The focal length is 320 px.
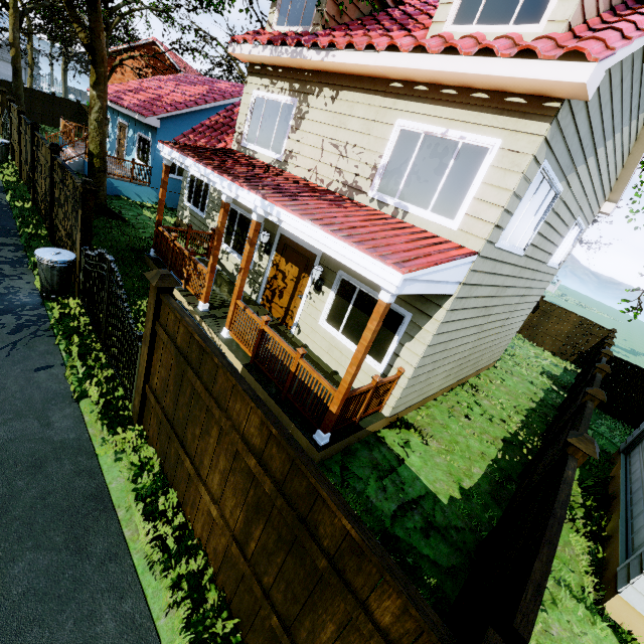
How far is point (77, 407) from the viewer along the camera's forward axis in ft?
16.0

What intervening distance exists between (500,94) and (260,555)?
662 centimetres

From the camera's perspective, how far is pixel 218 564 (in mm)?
3422

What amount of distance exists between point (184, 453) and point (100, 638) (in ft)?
5.31

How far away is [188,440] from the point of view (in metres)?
3.73

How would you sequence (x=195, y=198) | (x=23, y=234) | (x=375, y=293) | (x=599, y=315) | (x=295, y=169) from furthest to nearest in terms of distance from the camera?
1. (x=599, y=315)
2. (x=195, y=198)
3. (x=23, y=234)
4. (x=295, y=169)
5. (x=375, y=293)

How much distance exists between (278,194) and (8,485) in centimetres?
544

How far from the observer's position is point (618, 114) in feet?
20.1

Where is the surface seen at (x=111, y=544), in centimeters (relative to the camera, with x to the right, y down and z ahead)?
(-231, 244, 352)

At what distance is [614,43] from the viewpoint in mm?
3879

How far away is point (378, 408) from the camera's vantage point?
251 inches

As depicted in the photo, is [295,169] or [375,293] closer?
[375,293]

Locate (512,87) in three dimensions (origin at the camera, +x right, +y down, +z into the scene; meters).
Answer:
(2.67, -3.29, 4.52)

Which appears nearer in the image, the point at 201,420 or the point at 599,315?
the point at 201,420

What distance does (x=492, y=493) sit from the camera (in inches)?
242

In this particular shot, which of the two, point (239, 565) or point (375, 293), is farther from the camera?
point (375, 293)

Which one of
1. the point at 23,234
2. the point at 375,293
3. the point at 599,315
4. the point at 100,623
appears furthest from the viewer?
the point at 599,315

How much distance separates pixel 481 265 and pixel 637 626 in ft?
18.1

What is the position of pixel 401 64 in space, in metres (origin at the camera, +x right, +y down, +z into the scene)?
(1.31, -4.22, 5.28)

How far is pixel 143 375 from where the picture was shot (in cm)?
440

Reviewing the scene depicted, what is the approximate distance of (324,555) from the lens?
2262 mm

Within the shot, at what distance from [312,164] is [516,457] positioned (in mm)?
8289

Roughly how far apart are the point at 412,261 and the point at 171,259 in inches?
279
